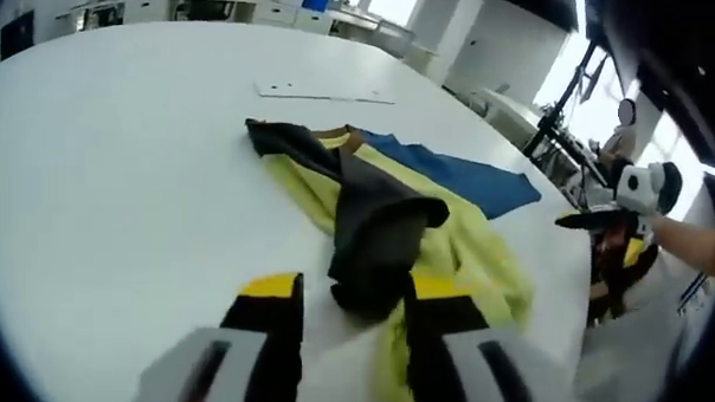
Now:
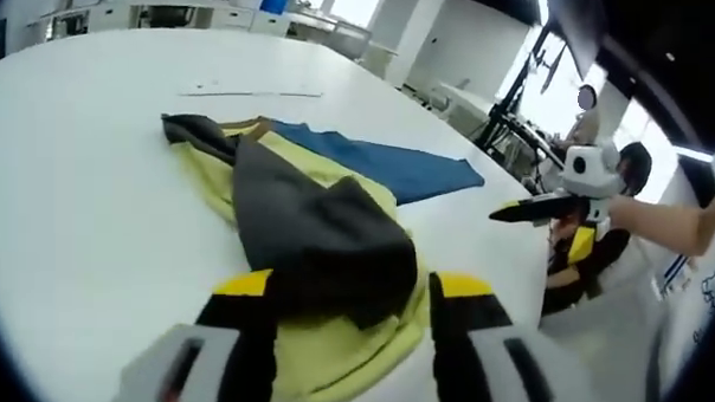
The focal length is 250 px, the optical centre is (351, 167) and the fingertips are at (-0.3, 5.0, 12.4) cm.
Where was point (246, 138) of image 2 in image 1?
[344, 151]
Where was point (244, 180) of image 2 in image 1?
[356, 197]
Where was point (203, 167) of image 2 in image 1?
[304, 180]
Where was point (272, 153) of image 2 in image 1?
[376, 168]
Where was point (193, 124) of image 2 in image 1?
[289, 134]
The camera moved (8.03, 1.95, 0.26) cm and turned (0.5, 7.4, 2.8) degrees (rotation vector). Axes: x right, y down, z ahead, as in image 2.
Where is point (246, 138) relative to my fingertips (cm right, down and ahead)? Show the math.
Same point in image 1: (344, 151)
Lens distortion: too large to triangulate
Estimated depth ≈ 26.1 cm
Right of the camera ≈ -11.7 cm
Down from the camera ≈ -3.3 cm
Offset = (right, down, depth) - fingertips = (-11.7, -3.3, 26.1) - (-0.3, 5.0, 12.4) = (-11.4, -8.3, 13.7) cm
Between the fingers? no
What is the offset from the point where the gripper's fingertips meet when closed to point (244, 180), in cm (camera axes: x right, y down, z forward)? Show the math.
Same point in image 1: (356, 197)
Lens distortion: too large to triangulate
Estimated depth ≈ 20.0 cm
Right of the camera ≈ -9.2 cm
Down from the camera ≈ 1.1 cm
Offset = (right, down, depth) - fingertips = (-9.2, 1.1, 20.0) - (-0.3, 5.0, 12.4) = (-8.9, -3.9, 7.6) cm
Between the fingers? no
